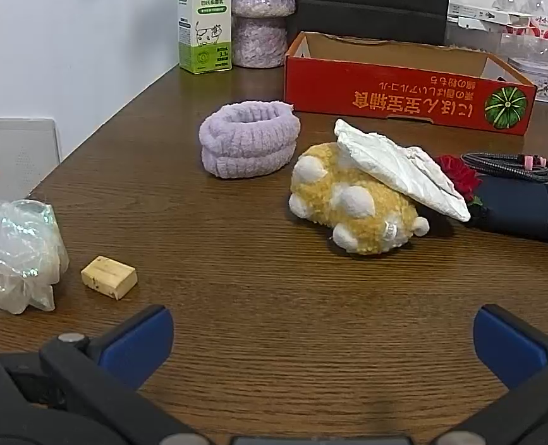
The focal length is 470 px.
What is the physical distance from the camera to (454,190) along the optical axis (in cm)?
33.8

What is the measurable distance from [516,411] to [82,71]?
41.64 inches

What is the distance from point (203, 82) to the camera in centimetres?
71.1

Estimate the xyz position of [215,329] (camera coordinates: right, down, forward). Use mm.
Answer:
(-34, 61, 263)

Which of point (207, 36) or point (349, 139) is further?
point (207, 36)

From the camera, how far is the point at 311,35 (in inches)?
29.22

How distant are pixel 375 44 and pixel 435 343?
610 millimetres

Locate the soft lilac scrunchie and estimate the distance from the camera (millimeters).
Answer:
(249, 139), 390 millimeters

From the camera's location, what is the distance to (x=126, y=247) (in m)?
0.327

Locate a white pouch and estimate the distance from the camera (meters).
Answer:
(402,170), 0.310 meters

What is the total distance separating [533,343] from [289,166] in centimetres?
35.9

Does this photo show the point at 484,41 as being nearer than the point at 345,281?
No

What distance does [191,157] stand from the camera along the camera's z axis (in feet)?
1.509

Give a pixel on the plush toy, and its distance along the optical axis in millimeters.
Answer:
[358, 207], 295 millimeters

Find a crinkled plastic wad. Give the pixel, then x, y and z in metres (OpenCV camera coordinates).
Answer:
(20, 255), at (-0.143, 0.020, 0.238)

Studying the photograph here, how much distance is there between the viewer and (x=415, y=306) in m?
0.280

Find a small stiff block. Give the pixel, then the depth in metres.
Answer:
(109, 275), 0.279 metres

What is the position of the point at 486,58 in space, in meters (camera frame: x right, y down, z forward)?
(0.359, -0.279, 0.710)

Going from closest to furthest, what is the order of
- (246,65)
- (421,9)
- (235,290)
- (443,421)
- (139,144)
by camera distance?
(443,421), (235,290), (139,144), (421,9), (246,65)

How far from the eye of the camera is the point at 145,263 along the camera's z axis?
1.026 feet

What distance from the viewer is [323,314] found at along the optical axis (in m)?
0.276

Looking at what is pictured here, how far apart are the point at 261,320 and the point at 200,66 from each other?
0.585 meters
